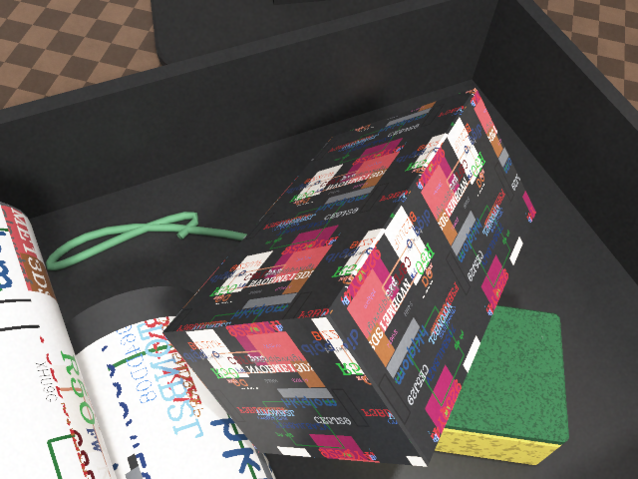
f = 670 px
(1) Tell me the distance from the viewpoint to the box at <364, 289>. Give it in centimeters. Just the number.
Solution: 19
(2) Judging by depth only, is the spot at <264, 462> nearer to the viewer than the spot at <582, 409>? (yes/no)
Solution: yes
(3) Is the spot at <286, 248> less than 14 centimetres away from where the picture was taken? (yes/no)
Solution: no
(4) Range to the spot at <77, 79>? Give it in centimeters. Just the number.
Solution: 43
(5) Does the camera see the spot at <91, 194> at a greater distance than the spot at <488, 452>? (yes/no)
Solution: yes
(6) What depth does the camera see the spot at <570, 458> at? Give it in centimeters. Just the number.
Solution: 31
